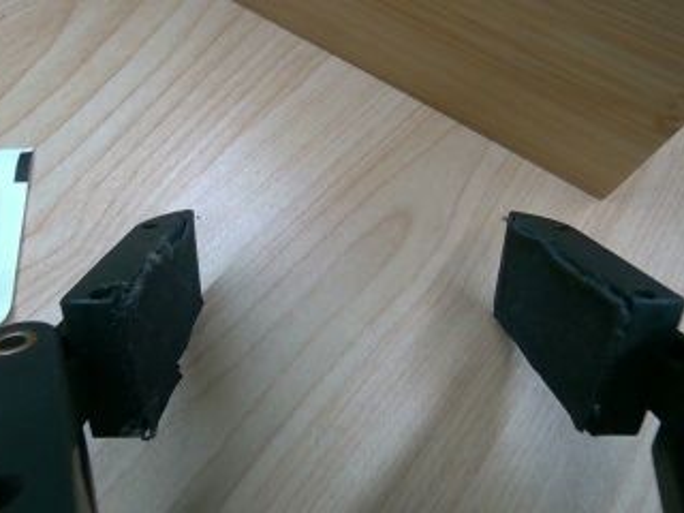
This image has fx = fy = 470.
> distance from camera to the box at column 552, row 65? Report lengths in millimetres.
About 104 millimetres.
> Which object lies further away from the lens, pixel column 161, row 308 or pixel column 306, row 63?
The farther one is pixel column 306, row 63.
> I need to know: is pixel column 174, row 417 nearer the camera than pixel column 561, row 174 is?
yes
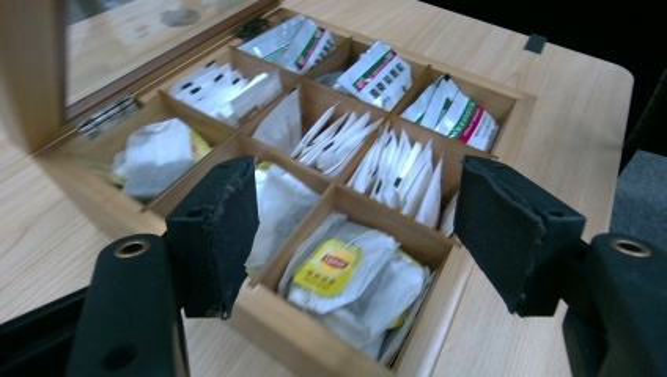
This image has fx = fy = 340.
> distance from camera to pixel column 604, row 146? Report lengths in millimetres.
About 323 millimetres.
> Which object lies further away from the lens, pixel column 452, row 29 or pixel column 79, row 176?
The farther one is pixel column 452, row 29.
> I need to know: is the yellow-tagged tea bag at column 335, row 267 nearer the camera than pixel column 529, row 51 is?
yes
